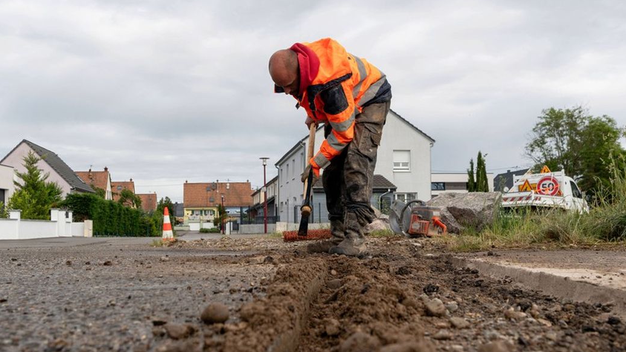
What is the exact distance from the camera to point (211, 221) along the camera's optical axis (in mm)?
72228

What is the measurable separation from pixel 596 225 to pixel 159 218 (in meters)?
41.5

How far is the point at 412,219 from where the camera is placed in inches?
341

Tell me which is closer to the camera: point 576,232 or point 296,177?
point 576,232

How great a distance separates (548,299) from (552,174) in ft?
57.6

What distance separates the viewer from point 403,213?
9249mm

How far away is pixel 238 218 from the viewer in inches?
2310

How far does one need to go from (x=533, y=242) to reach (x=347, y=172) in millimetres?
2901

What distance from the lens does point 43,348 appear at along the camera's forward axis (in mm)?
1414

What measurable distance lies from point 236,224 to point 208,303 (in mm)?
47017

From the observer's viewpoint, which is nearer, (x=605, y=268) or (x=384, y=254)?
(x=605, y=268)

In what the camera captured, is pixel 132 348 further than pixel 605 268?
No

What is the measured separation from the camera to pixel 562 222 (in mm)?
6696

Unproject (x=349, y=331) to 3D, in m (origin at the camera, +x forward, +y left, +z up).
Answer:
(1.70, -0.11, -0.49)

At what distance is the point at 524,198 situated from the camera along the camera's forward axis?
36.8ft

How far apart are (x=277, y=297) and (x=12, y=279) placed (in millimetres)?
2021

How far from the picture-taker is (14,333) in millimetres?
1599

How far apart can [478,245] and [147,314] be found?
4.83 m

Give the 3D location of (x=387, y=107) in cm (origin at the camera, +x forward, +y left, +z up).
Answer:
(519, -72, 66)

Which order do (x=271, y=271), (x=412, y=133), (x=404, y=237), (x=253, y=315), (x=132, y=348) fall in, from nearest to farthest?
(x=132, y=348), (x=253, y=315), (x=271, y=271), (x=404, y=237), (x=412, y=133)

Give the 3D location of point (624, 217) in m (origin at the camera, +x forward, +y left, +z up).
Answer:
(6.62, -3.83, -0.51)

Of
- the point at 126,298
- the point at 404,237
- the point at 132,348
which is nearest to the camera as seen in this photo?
the point at 132,348

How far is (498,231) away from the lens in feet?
23.8
